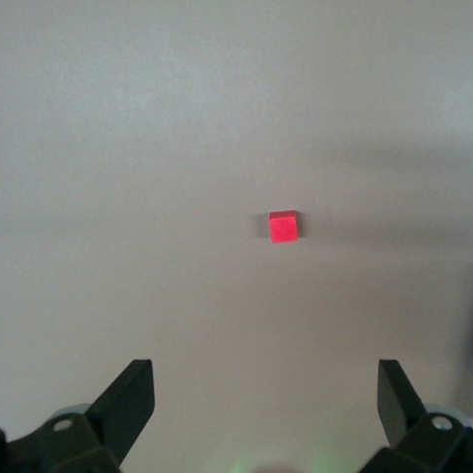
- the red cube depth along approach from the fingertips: 0.348 m
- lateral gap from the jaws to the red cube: right by 0.001 m
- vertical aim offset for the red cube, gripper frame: up by 0.045 m
